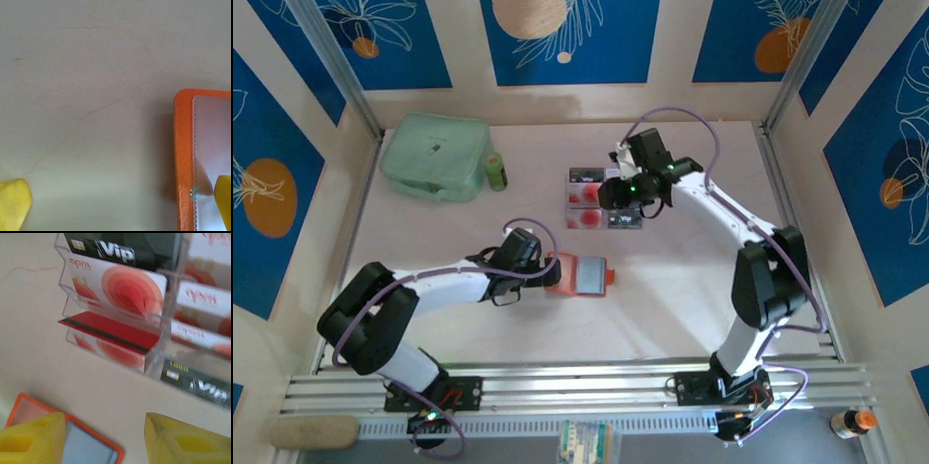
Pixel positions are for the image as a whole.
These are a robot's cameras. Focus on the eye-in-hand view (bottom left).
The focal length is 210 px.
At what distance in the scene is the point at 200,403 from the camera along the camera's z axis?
8.46 inches

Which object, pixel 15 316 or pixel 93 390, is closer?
pixel 93 390

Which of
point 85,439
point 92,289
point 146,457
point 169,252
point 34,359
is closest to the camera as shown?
point 169,252

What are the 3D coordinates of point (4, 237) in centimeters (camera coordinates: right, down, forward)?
(-16.9, -16.9, 31.0)

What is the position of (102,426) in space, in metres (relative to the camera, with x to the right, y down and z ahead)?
(-0.014, 0.090, 0.243)

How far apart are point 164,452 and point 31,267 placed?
0.979 ft

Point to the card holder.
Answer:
(154,357)

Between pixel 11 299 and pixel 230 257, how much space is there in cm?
28.0

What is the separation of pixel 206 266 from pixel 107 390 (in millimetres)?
163

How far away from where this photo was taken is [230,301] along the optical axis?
13.2 cm

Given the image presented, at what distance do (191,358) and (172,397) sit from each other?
44mm

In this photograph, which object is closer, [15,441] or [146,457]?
[15,441]

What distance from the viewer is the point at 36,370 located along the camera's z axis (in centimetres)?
27.7

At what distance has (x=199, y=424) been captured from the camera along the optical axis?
0.702ft

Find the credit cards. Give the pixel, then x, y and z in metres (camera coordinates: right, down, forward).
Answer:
(116, 284), at (0.001, -0.050, 0.165)

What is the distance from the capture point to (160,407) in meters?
0.226

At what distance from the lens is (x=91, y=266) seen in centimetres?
16.1

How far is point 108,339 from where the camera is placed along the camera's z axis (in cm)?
18.0

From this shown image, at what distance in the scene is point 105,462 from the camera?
23.7 cm
